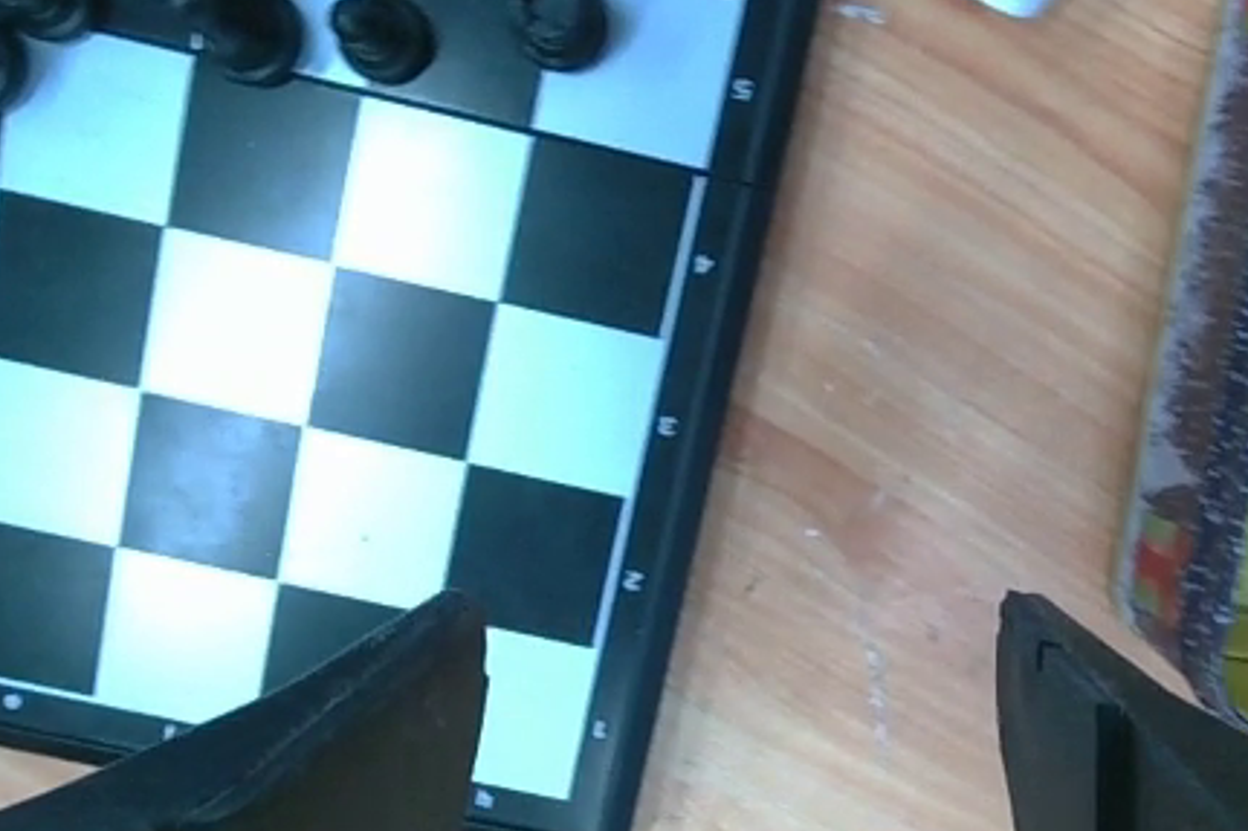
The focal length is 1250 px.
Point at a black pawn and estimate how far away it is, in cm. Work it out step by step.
Location: (557, 1)
Endpoints: (511, 18), (606, 18)
Span in pixels = 606 - 511 = 95 px
Actual span: about 1.7 cm
Distance = focal length * actual span / span in pixels = 1250 * 1.7 / 95 = 22.4 cm
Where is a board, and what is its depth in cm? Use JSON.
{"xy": [97, 383], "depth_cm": 23.5}
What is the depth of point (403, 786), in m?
0.115
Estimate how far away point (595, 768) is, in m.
0.253
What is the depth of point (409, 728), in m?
0.118
